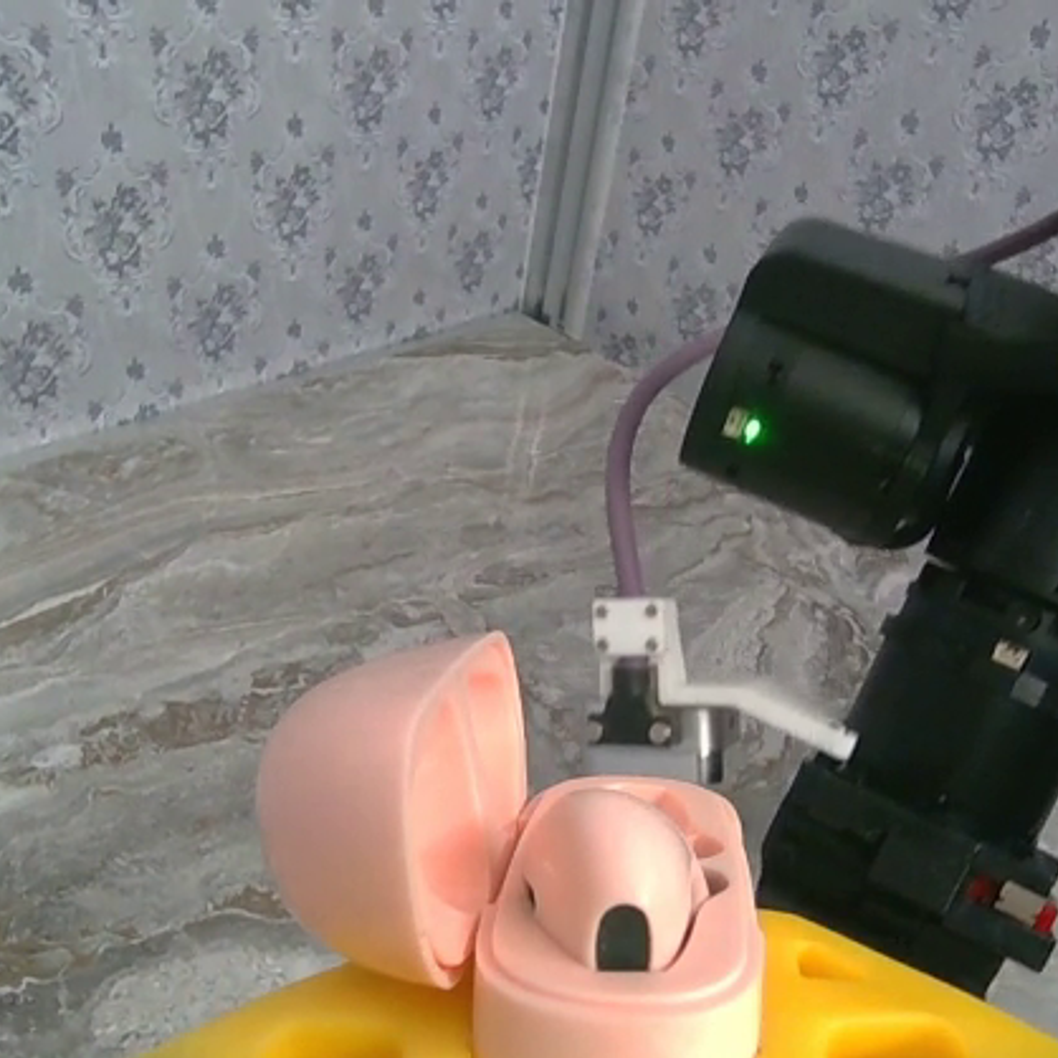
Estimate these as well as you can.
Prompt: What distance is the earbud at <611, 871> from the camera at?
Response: About 59 mm.

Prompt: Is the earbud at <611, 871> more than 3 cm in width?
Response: no

